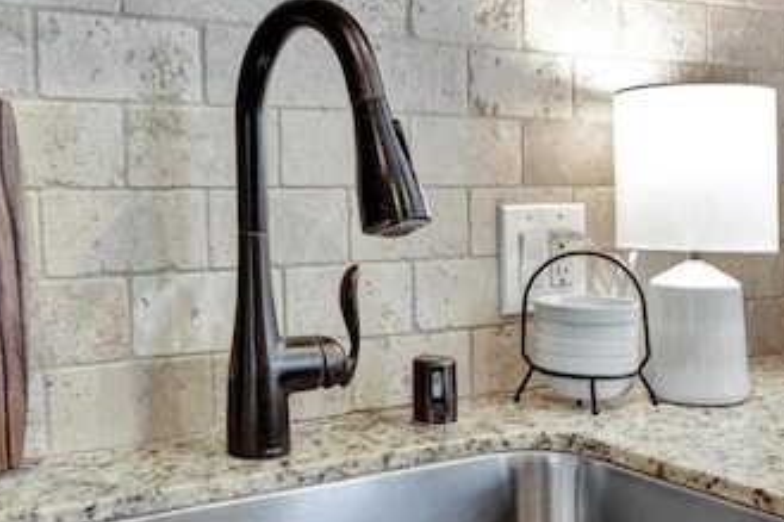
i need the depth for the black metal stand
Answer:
1.47 meters
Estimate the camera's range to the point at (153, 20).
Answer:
1.34 meters
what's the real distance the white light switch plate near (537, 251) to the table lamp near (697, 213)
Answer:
0.17 meters
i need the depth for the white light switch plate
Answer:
1.58 meters
